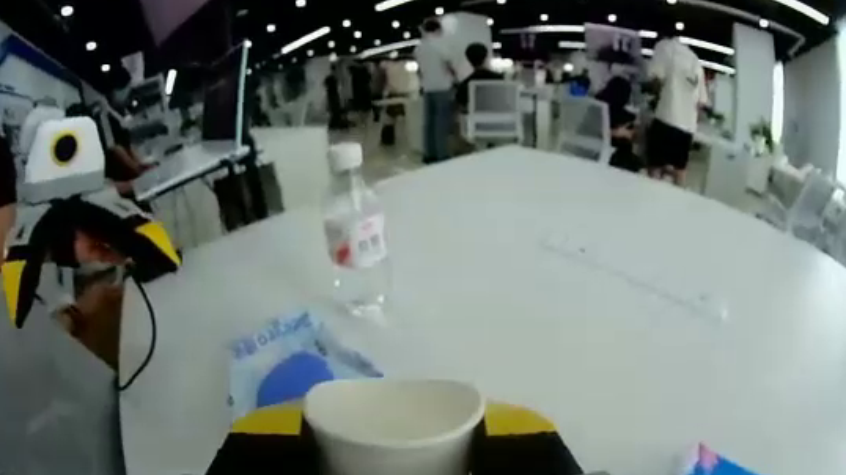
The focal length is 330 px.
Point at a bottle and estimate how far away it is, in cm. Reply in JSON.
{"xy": [354, 214], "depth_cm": 30.3}
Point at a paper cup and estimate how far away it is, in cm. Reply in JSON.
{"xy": [392, 439], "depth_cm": 7.5}
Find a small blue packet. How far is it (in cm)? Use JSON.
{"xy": [291, 353], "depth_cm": 30.0}
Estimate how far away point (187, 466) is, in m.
0.194
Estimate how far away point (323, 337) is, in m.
0.316
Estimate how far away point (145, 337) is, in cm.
34.0
